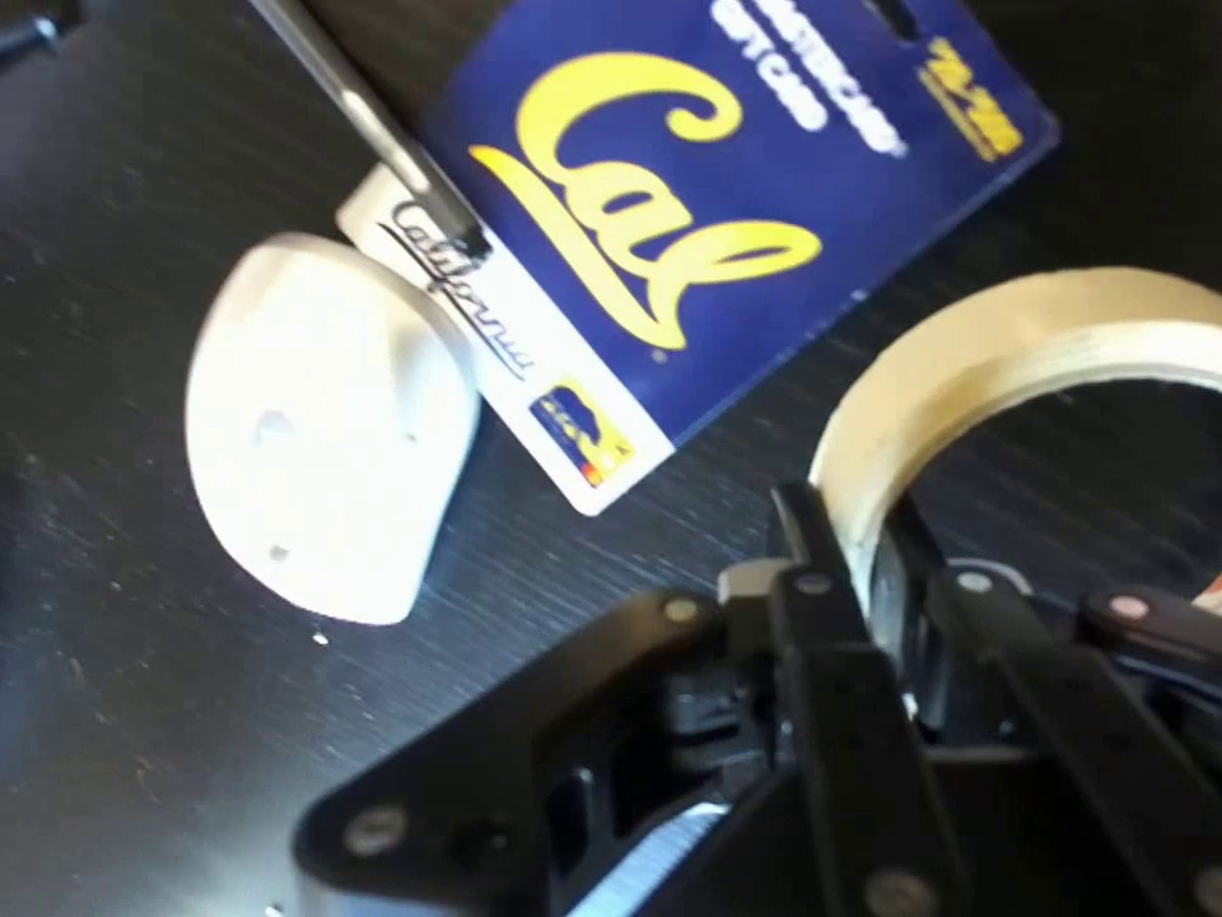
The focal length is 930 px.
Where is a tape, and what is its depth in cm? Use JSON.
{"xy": [1054, 333], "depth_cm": 14.1}
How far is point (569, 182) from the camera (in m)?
0.207
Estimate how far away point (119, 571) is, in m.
0.281
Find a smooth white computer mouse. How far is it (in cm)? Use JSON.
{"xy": [330, 392], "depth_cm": 20.7}
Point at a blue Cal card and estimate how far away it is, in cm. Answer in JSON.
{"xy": [714, 154], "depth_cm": 19.7}
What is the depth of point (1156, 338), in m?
0.139
